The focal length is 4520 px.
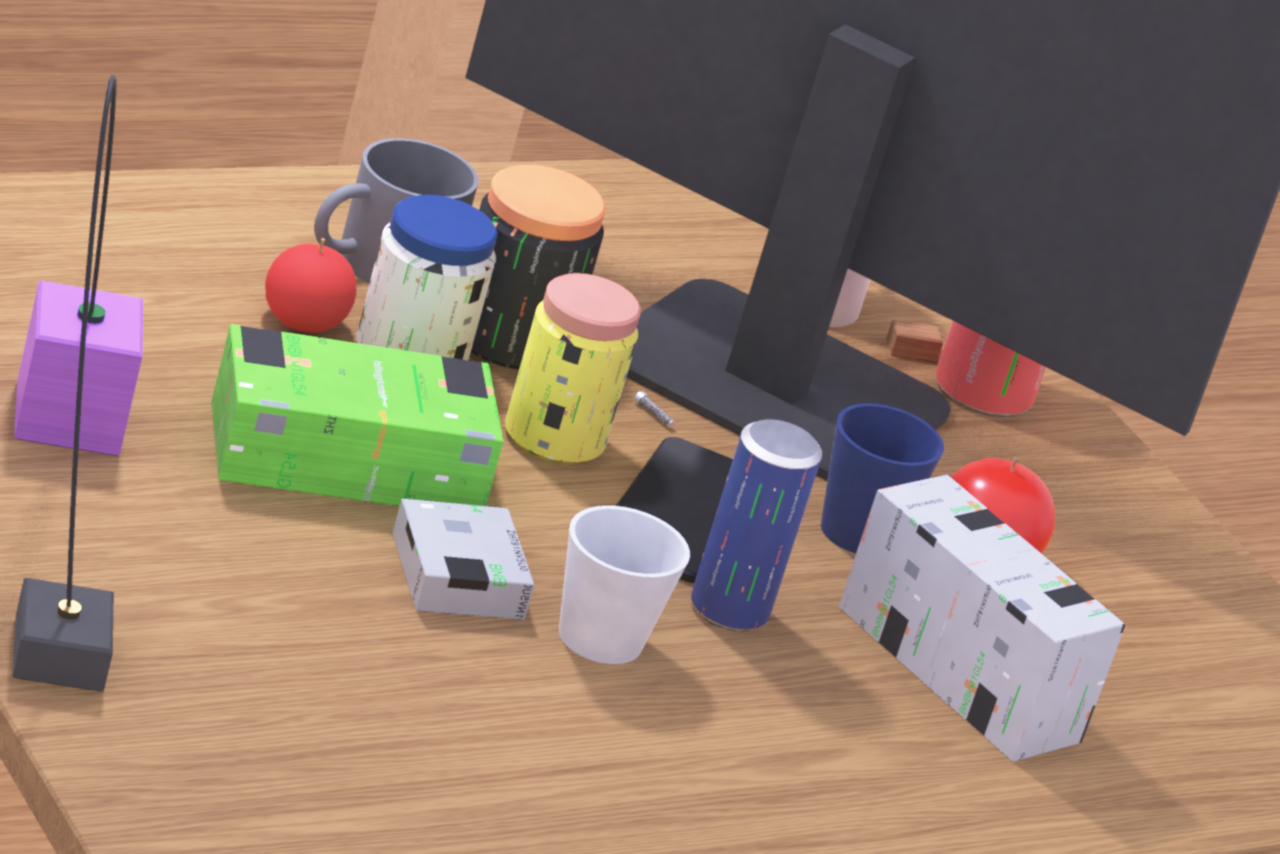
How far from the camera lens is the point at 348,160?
4.896 meters

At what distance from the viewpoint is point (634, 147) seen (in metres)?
3.172

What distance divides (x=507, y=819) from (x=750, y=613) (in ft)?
0.966

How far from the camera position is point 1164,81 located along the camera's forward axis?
116.35 inches

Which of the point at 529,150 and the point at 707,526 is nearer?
the point at 707,526

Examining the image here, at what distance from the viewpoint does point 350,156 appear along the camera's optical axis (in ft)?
16.049

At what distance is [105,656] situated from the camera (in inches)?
104.44

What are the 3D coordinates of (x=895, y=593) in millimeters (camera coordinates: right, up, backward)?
(165, -107, -2913)

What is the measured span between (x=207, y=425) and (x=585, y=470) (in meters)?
0.259

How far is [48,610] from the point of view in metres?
2.670

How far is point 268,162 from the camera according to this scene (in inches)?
206.88

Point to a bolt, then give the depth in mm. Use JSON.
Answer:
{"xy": [653, 408], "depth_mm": 3105}

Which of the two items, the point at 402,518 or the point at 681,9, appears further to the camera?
the point at 681,9

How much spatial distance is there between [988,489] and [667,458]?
21.9 cm

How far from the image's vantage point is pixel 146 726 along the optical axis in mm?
2650

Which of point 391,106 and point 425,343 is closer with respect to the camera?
point 425,343

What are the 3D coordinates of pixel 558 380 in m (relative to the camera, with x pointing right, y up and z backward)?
(-0.054, 0.031, -2.985)

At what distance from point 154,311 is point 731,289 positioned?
45.0 centimetres

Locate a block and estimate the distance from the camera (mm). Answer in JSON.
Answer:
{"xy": [914, 340], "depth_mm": 3265}
